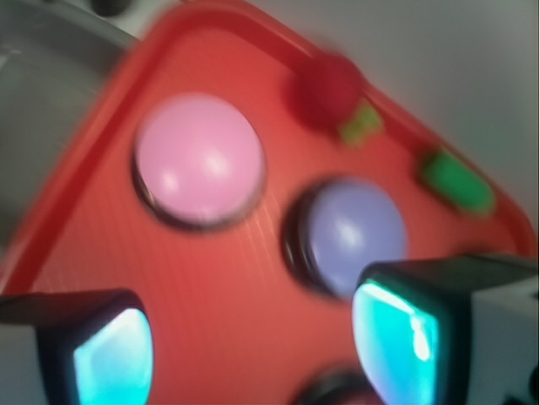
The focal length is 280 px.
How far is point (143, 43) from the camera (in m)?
0.175
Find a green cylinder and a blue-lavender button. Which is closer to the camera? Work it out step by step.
Green cylinder: at (456, 180), depth ≈ 21.3 cm
Blue-lavender button: at (354, 232), depth ≈ 17.5 cm
Compare the depths: 17.5 < 21.3
Answer: blue-lavender button
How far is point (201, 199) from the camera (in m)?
0.157
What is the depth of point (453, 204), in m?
0.242
